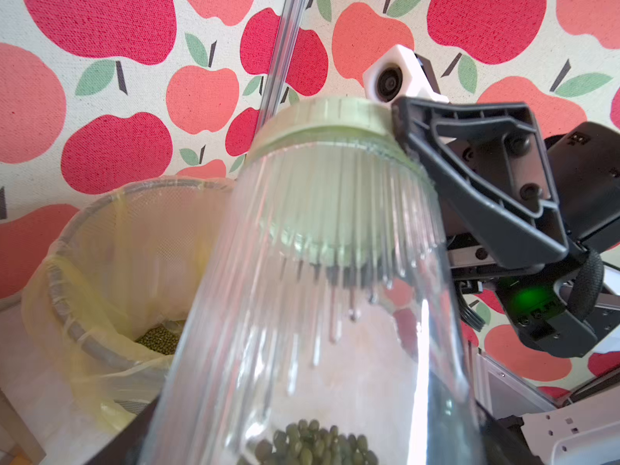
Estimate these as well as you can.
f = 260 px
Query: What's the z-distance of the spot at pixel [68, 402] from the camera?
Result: about 35.1 cm
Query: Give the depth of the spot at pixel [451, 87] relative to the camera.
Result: about 51.2 cm
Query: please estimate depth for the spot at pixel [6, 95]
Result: about 31.2 cm
